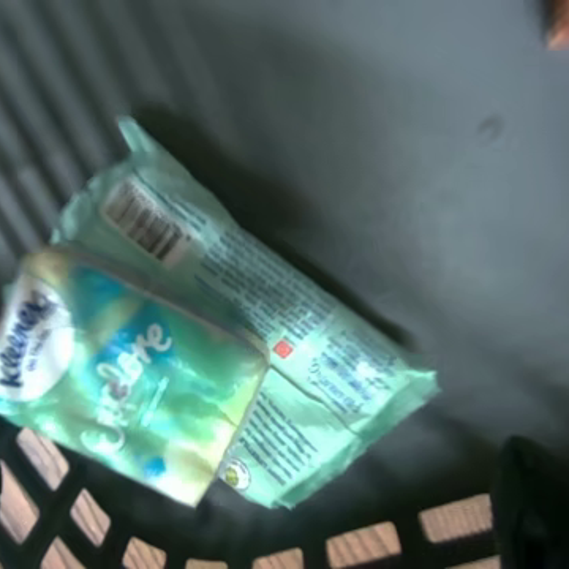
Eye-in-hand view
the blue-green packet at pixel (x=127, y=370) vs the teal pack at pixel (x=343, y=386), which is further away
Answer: the teal pack
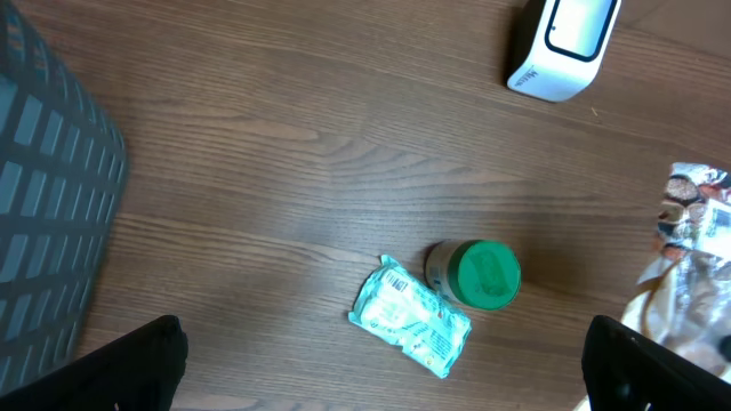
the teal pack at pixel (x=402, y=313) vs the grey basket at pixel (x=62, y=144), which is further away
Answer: the teal pack
